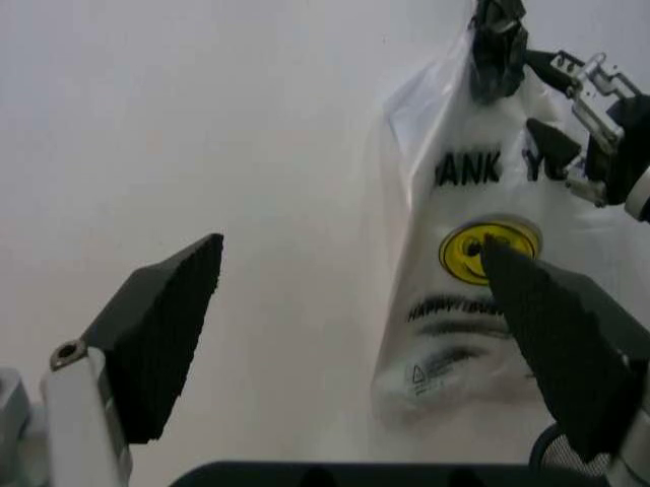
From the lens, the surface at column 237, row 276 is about 15.9 inches away.
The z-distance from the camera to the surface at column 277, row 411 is 17.5 inches.
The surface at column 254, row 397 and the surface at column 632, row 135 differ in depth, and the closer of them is the surface at column 632, row 135.
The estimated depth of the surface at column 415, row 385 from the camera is 17.1 inches.
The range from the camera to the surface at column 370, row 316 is 17.2 inches.
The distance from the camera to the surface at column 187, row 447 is 17.2 inches.
